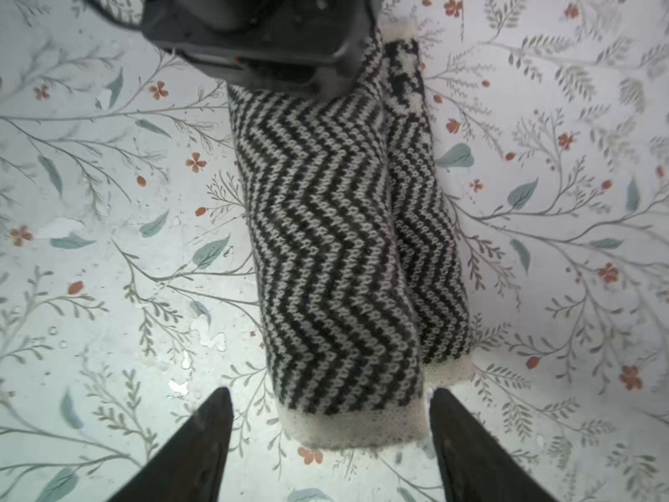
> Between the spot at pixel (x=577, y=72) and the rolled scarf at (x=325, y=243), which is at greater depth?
spot at pixel (x=577, y=72)
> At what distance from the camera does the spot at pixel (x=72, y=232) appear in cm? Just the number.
20.5
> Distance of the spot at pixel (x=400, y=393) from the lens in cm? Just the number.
12.4
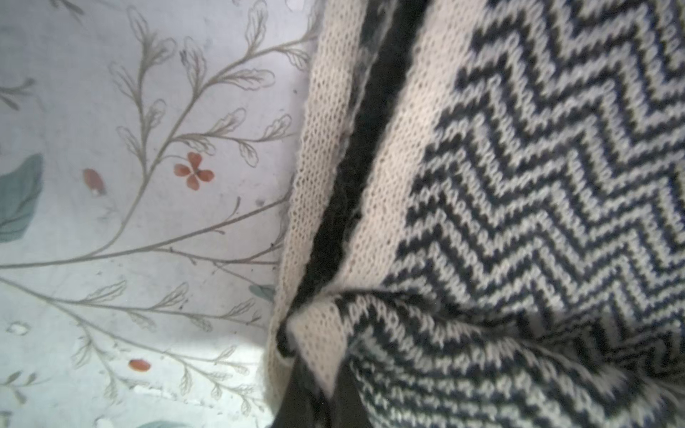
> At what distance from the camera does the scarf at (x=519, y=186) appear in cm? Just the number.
8.4
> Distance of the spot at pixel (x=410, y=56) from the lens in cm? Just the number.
7.1
